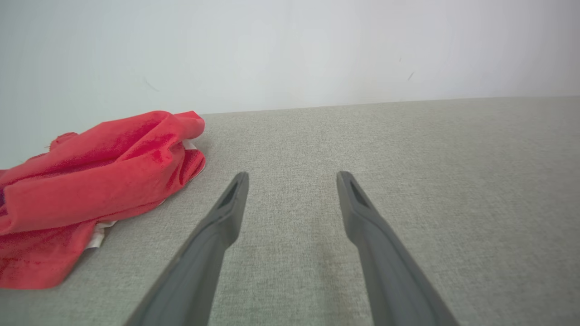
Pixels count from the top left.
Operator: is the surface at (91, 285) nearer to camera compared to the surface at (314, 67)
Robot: Yep.
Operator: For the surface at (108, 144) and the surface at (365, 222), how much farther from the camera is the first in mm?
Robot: 82
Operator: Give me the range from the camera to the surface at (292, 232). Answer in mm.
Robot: 158
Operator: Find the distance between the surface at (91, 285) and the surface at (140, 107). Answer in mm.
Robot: 469
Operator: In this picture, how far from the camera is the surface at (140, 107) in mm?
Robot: 494
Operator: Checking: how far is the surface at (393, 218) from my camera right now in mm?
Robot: 160
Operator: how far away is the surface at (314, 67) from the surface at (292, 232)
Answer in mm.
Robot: 406
